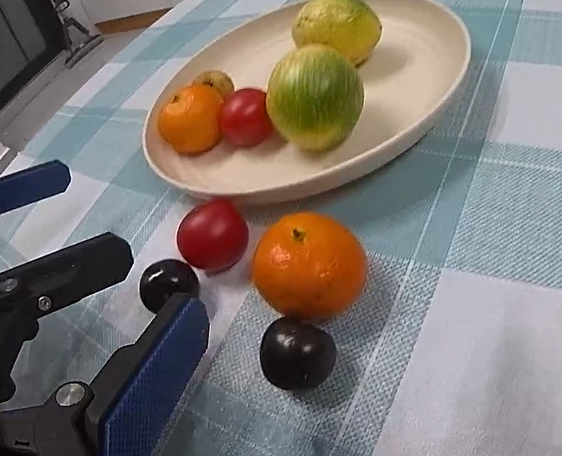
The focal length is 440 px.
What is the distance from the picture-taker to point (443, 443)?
0.393 feet

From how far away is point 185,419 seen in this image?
159 mm

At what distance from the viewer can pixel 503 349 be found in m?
0.130

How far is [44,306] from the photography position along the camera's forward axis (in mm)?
131

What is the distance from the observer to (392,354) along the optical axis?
0.477ft

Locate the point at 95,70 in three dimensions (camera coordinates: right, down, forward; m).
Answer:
(-0.927, -0.704, 1.885)

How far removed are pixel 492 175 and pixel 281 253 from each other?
0.100m

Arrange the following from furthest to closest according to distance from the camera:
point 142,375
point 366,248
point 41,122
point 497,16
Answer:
point 41,122 → point 497,16 → point 366,248 → point 142,375

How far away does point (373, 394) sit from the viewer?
0.458ft

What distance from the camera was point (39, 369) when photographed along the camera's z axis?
20.5cm

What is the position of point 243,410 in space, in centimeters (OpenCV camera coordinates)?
(-1.7, 6.7, 15.4)

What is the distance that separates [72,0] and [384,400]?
2586 millimetres

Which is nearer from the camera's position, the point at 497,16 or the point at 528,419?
the point at 528,419

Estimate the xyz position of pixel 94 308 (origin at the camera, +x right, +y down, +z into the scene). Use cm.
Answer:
(-10.1, 4.4, 21.7)

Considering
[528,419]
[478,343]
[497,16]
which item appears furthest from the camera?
[497,16]

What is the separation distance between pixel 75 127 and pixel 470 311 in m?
0.372

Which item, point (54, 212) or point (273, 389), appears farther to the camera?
point (54, 212)

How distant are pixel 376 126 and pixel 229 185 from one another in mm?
82

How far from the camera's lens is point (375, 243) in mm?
177

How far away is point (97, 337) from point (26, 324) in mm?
83

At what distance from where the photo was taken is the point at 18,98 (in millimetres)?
1999

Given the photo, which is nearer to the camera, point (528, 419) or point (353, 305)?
point (528, 419)

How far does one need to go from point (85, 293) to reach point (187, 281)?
0.165ft
